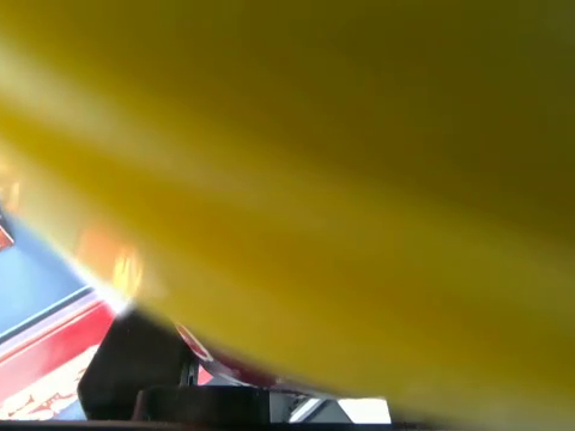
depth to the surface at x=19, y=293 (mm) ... 257
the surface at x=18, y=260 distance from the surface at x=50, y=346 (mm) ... 69
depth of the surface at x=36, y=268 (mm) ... 268
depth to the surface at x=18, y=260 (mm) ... 270
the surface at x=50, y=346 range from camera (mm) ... 256
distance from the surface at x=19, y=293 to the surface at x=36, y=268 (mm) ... 21
